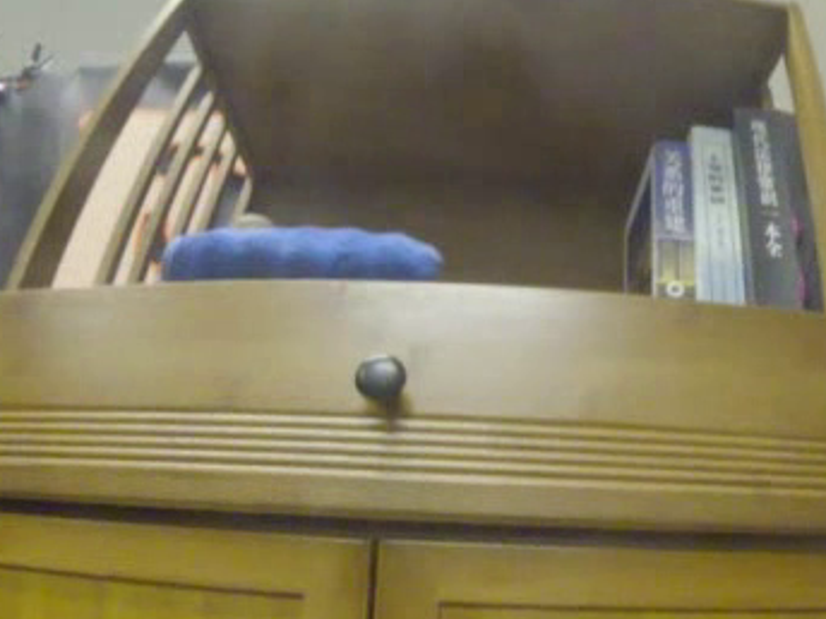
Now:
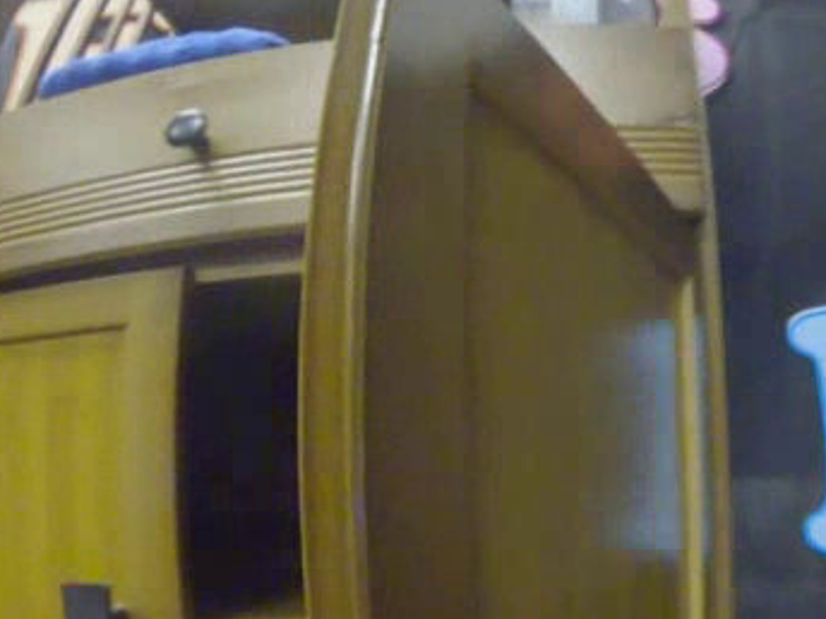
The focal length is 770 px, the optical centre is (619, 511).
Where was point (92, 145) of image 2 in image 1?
[243, 360]
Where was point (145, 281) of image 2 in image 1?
[323, 549]
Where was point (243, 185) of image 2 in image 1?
[435, 458]
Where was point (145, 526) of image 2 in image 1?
out of view
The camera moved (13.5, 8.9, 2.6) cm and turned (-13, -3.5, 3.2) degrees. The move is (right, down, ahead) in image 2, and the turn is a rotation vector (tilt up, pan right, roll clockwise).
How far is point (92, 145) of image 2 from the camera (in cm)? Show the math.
Same point in image 1: (243, 360)
Lens distortion: too large to triangulate
Depth by eye ~ 34.4 cm
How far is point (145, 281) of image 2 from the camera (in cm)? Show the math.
Same point in image 1: (323, 549)
Lens distortion: too large to triangulate
Depth by eye ~ 35.5 cm
